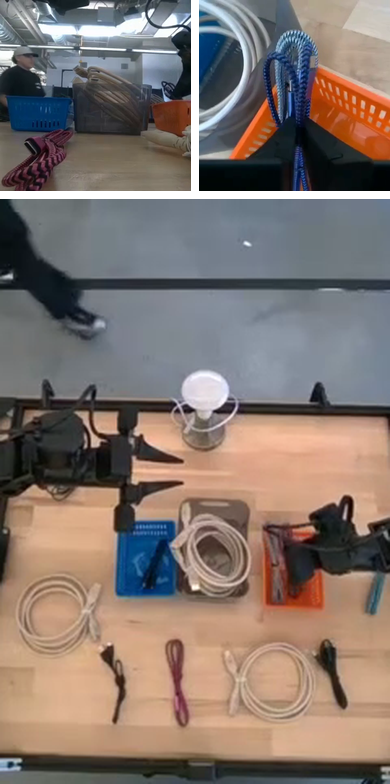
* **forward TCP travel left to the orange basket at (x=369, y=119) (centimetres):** 3
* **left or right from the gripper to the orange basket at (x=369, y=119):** right
